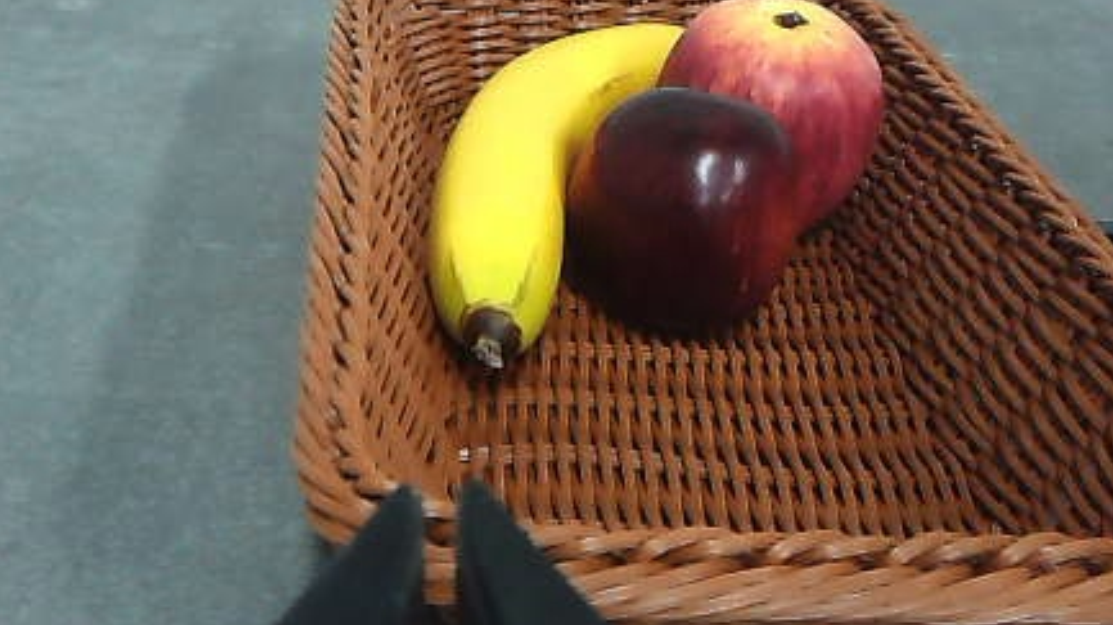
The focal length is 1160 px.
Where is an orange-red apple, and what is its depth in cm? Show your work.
Pixel: (787, 83)
Endpoints: (712, 6), (862, 171)
Size in pixels = sqrt((862 - 712)**2 + (171 - 6)**2) = 223 px
Physical size ~ 6.8 cm
Distance = focal length * physical size / size in pixels = 1160 * 6.8 / 223 = 35.4 cm
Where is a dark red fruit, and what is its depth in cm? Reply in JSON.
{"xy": [685, 207], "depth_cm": 30.4}
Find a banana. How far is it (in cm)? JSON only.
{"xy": [512, 171], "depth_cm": 32.6}
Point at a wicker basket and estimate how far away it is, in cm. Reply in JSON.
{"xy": [373, 266], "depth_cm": 26.7}
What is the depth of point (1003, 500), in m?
0.276
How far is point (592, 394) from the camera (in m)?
0.307
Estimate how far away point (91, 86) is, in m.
0.460
